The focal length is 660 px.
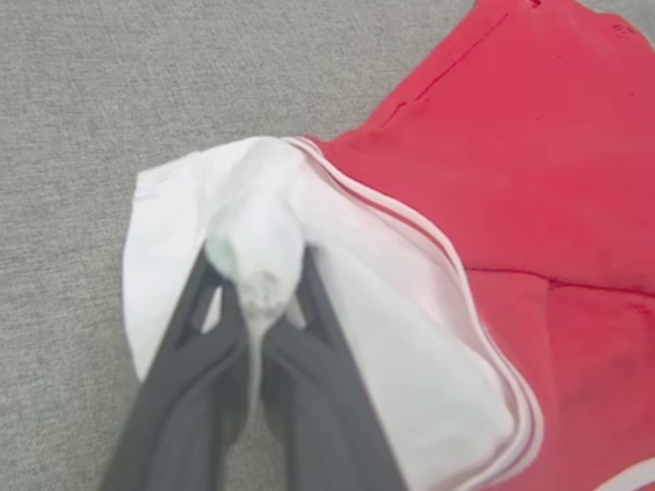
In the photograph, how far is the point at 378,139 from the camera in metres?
0.29

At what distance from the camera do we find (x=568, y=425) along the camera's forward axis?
0.819 ft

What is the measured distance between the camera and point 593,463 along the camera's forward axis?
0.24m

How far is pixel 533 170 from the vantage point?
308mm

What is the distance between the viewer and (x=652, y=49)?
40.6 cm

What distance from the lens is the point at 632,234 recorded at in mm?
300

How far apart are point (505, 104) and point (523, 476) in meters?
0.18

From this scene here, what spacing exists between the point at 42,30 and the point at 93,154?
69mm

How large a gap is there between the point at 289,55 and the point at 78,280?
0.15 m

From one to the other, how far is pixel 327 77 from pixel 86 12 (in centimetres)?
11.0

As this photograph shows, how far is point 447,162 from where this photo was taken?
29.5 centimetres

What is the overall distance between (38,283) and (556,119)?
0.836 ft

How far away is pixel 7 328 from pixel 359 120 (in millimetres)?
168

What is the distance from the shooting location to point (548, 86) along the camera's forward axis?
13.64 inches

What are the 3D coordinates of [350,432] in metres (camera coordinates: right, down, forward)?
(0.002, 0.019, 0.068)

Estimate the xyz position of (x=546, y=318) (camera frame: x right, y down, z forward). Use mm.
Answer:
(86, 28, 269)

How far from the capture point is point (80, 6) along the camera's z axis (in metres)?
0.27

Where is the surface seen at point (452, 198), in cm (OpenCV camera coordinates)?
(5.2, -2.0, 28.1)
